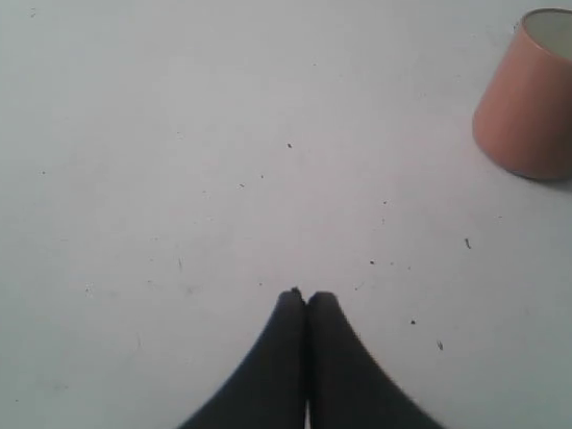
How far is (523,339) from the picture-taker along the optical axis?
256 mm

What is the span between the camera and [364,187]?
322 millimetres

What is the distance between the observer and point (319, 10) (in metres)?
0.501

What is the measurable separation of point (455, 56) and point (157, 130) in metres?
0.286

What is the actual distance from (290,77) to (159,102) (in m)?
0.107

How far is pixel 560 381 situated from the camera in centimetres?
24.2

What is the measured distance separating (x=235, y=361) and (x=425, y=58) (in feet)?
1.109

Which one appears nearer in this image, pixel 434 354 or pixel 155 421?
pixel 155 421

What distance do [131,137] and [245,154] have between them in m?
0.073

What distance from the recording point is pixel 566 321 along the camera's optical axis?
268 mm

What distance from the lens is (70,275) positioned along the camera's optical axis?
0.253m

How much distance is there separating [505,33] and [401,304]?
376 mm

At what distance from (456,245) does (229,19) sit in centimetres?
29.9

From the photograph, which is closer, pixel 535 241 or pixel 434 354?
pixel 434 354

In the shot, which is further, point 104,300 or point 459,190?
point 459,190

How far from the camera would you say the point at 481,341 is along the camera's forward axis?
25.2cm

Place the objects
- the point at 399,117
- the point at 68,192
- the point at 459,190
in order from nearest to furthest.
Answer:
the point at 68,192 < the point at 459,190 < the point at 399,117

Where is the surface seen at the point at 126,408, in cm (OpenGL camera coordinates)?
(-6.3, -7.7, -21.2)

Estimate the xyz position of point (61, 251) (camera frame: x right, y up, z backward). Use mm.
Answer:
(-111, -18, -262)

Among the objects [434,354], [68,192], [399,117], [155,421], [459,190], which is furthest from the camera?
[399,117]

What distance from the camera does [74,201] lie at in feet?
0.939

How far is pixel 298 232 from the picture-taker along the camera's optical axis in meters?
0.288

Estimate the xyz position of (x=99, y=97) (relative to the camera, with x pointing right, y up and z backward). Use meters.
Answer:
(-0.128, 0.081, -0.356)
